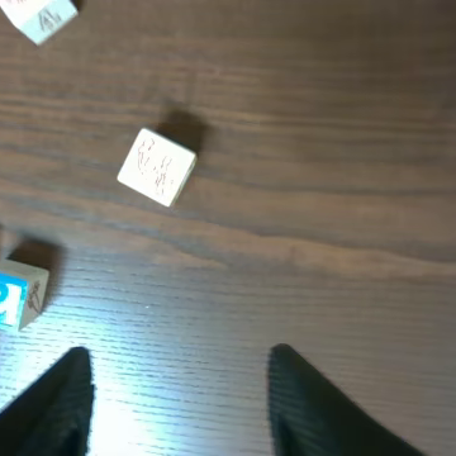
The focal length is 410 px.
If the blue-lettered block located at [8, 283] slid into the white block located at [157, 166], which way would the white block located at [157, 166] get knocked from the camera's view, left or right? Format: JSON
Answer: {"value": "right"}
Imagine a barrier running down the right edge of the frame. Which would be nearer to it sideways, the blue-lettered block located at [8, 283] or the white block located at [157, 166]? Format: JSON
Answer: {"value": "the white block"}
